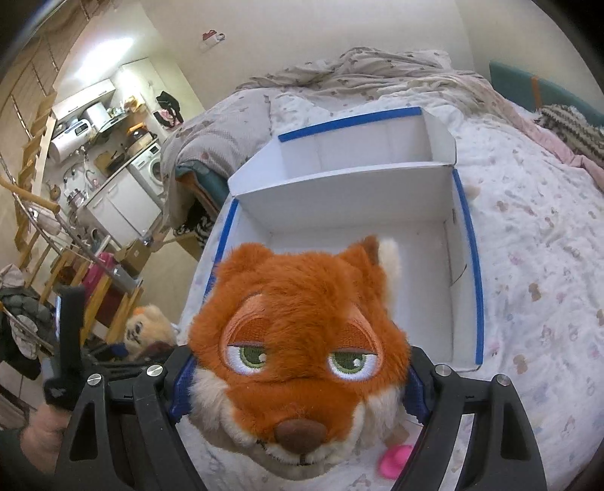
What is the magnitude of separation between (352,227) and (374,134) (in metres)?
0.226

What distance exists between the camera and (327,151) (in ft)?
1.578

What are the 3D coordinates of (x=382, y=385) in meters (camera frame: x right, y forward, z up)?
(0.030, 0.073, -0.045)

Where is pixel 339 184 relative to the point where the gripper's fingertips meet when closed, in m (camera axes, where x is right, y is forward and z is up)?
(0.053, 0.174, 0.143)

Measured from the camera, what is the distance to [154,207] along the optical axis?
2431 mm

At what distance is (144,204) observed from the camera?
228.2 cm

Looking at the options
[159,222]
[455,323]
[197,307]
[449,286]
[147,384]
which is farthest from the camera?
[159,222]

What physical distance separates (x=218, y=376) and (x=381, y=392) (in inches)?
2.39

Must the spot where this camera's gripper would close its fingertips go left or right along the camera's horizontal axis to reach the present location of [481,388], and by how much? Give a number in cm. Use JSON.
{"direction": "right", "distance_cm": 6.7}

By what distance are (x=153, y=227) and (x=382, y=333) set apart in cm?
293.0

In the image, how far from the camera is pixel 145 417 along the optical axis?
0.046m

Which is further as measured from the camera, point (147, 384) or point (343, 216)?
point (343, 216)

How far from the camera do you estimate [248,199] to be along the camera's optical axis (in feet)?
1.205

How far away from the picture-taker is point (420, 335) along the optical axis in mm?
273

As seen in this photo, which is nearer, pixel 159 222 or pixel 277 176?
pixel 277 176

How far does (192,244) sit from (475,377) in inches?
41.06

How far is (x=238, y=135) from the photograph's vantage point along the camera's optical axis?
661 millimetres

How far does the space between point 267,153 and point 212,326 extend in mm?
467

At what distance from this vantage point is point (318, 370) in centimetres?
7.2

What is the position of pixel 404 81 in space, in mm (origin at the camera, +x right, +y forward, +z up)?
(541, 846, 940)

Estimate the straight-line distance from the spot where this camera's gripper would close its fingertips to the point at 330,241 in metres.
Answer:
0.283

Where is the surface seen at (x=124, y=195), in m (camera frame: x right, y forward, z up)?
(-2.006, 2.014, 0.762)

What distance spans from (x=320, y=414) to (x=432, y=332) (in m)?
0.271

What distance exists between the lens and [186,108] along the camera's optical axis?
2.672 meters

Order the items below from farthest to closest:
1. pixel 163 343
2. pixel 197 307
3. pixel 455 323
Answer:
pixel 197 307, pixel 455 323, pixel 163 343

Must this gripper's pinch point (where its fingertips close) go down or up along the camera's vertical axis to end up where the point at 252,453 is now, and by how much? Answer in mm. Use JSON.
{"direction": "down", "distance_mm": 36}

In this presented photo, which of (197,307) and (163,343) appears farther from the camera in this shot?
(197,307)
